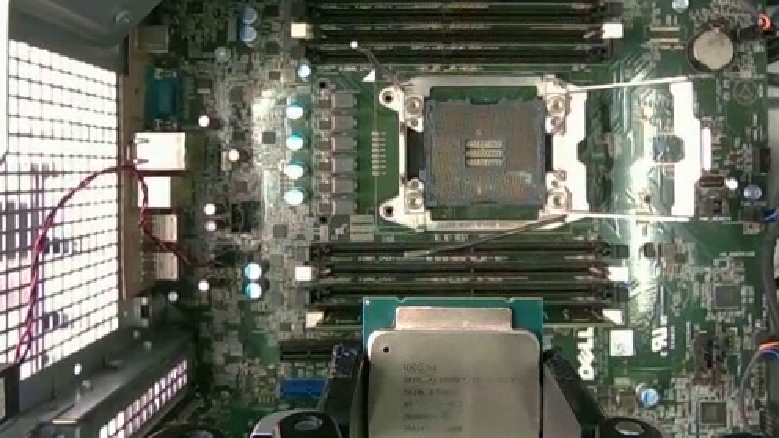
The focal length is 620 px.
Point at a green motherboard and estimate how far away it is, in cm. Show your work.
Location: (512, 135)
Opposite edges: (172, 204), (767, 213)
Apparent span = sqrt((767 - 172)**2 + (213 - 204)**2) = 595 px
Physical span ~ 28.3 cm
Distance from the camera = focal length * physical span / apparent span = 620 * 28.3 / 595 = 29.5 cm
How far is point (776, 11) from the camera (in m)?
0.329
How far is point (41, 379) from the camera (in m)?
0.212
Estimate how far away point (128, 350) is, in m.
0.273
